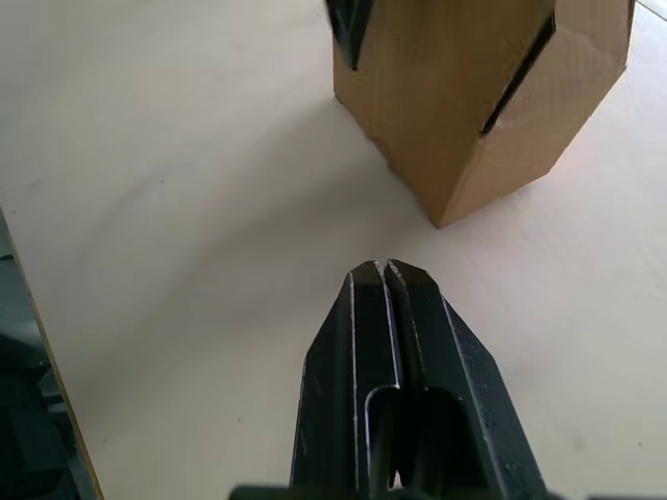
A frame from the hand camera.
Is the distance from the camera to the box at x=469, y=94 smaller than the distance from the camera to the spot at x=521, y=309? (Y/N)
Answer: Y
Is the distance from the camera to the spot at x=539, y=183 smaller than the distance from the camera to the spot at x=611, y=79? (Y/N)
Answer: N
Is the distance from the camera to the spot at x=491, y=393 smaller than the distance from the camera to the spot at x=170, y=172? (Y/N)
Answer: Y
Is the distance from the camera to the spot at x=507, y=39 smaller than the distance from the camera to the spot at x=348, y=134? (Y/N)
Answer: Y
